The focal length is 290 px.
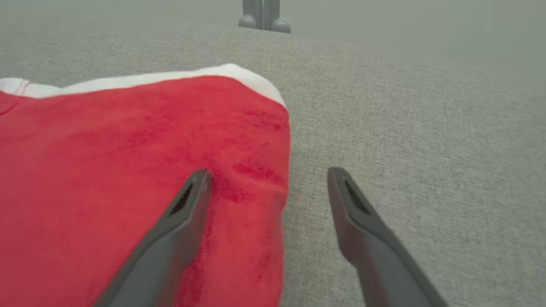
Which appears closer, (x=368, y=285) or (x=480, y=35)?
(x=368, y=285)

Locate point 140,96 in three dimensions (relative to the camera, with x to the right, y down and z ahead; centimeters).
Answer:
(-5.8, -2.5, 12.4)

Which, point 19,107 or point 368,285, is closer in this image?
point 368,285

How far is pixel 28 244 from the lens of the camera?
0.087m

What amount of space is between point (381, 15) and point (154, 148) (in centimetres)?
54.2

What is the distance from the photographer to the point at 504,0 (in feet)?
1.531

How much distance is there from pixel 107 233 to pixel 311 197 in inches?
3.79

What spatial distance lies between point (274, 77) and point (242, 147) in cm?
12.7

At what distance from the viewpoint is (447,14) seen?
50.2cm

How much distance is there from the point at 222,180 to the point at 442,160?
0.454 feet

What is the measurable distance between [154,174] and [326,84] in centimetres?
15.7

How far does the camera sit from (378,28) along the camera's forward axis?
0.546 m

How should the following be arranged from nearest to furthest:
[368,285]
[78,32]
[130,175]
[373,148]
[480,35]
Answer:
[368,285] → [130,175] → [373,148] → [78,32] → [480,35]

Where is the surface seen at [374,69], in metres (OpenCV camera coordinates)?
(0.084, -0.070, 0.246)

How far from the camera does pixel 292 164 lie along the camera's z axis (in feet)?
0.549

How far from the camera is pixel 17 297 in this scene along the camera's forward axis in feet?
0.258

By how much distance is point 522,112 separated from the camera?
21.7 centimetres

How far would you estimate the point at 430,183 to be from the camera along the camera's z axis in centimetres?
16.5

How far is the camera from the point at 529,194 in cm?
16.4

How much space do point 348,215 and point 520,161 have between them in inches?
6.29

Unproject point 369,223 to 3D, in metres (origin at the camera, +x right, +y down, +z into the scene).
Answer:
(0.027, 0.020, 0.083)

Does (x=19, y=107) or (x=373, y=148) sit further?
(x=373, y=148)

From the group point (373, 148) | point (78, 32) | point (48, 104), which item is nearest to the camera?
point (48, 104)
